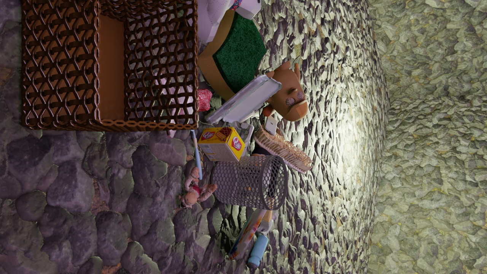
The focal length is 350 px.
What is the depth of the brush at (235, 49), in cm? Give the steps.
Edge pixels: (253, 22), (212, 88)
True span parallel to the image plane ≈ 24.0 cm
Span in pixels = √((253 − 212)² + (88 − 22)²) = 78 px
Depth = focal length × true span ÷ span in pixels = 350 × 24.0 ÷ 78 = 107.7 cm
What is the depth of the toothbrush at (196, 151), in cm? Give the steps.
Edge pixels: (192, 129), (201, 179)
True span parallel to the image plane ≈ 14.2 cm
Span in pixels = √((201 − 192)² + (179 − 129)²) = 51 px
Depth = focal length × true span ÷ span in pixels = 350 × 14.2 ÷ 51 = 97.5 cm
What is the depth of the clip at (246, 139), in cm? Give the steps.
Edge pixels: (234, 122), (241, 157)
True span parallel to the image plane ≈ 11.1 cm
Span in pixels = √((241 − 234)² + (157 − 122)²) = 36 px
Depth = focal length × true span ÷ span in pixels = 350 × 11.1 ÷ 36 = 107.9 cm
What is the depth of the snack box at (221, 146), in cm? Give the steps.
Edge pixels: (197, 144), (245, 144)
True span parallel to the image plane ≈ 13.5 cm
Span in pixels = 245 − 197 = 48 px
Depth = focal length × true span ÷ span in pixels = 350 × 13.5 ÷ 48 = 98.4 cm
